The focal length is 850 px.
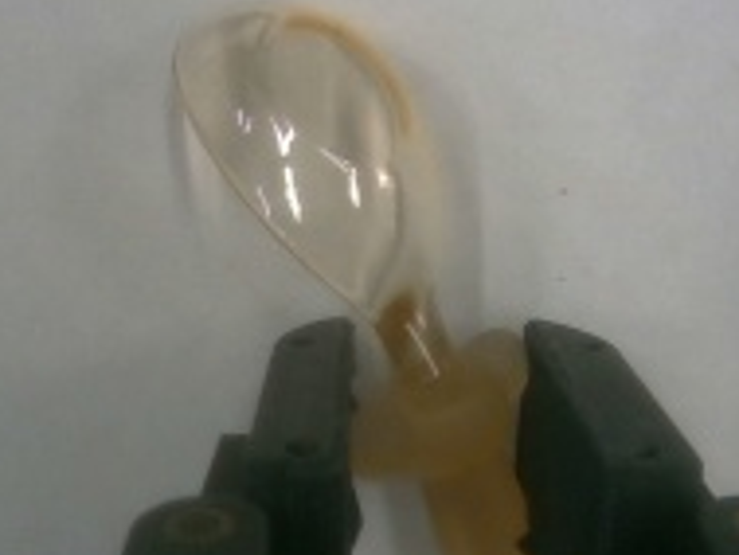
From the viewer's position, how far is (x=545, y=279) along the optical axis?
0.112m

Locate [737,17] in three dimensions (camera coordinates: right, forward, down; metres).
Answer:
(0.047, 0.111, -0.033)

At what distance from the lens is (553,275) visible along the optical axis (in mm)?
112

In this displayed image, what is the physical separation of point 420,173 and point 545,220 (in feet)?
0.061

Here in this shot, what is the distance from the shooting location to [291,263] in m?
0.101

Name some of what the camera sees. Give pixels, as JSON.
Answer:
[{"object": "clear plastic spoon", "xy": [306, 177]}]

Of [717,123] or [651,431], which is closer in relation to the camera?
[651,431]

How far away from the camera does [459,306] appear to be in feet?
0.332

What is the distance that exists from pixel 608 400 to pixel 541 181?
0.040m

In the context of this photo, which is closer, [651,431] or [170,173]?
[651,431]

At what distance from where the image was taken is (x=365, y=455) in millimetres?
95

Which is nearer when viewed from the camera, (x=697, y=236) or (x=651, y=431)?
(x=651, y=431)

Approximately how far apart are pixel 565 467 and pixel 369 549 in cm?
3.0

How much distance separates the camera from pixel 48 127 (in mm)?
108

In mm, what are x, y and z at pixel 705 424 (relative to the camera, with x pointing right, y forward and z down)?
(45, 113, 20)

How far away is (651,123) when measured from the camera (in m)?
0.111

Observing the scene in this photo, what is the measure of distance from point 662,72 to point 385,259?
0.045 m

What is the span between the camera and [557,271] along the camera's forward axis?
4.39 inches
